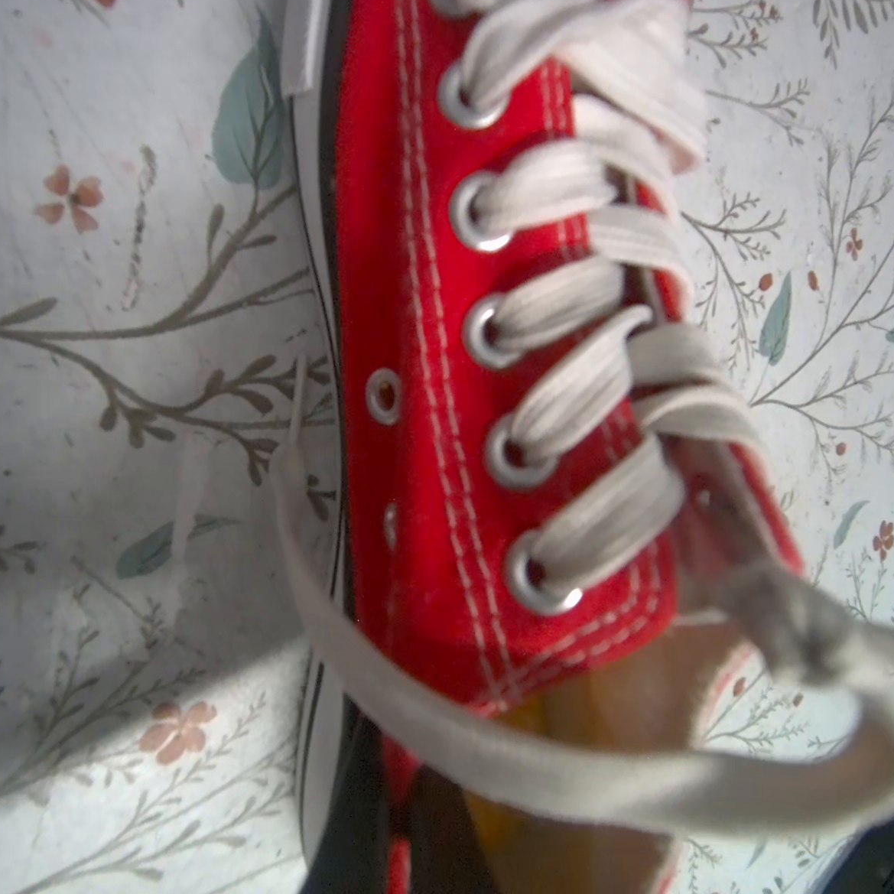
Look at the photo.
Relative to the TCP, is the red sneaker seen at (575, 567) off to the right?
yes
